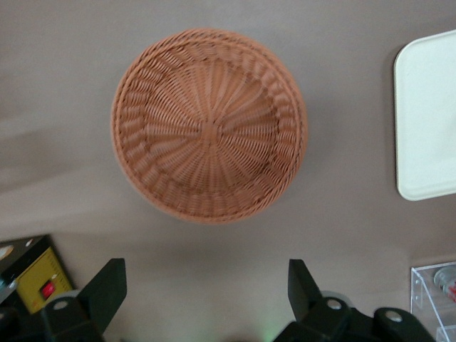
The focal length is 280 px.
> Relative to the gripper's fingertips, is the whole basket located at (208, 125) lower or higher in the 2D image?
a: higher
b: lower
a
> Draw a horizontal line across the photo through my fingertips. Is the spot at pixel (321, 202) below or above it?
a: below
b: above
b
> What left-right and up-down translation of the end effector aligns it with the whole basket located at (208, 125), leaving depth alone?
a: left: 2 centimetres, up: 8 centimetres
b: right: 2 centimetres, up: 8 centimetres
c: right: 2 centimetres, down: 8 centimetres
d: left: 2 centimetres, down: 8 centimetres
a
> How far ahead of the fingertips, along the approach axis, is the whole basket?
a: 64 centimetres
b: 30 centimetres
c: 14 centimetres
b
